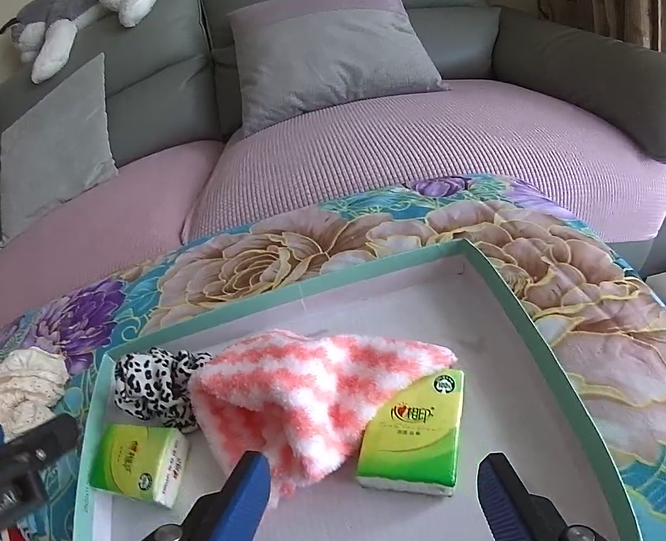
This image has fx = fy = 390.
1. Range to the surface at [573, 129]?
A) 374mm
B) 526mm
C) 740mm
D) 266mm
B) 526mm
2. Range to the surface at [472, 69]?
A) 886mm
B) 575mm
A) 886mm
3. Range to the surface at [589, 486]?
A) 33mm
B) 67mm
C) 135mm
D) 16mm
C) 135mm
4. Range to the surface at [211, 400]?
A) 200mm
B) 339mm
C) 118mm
A) 200mm
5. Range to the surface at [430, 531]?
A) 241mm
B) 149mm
B) 149mm
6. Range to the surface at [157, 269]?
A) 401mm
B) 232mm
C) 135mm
A) 401mm
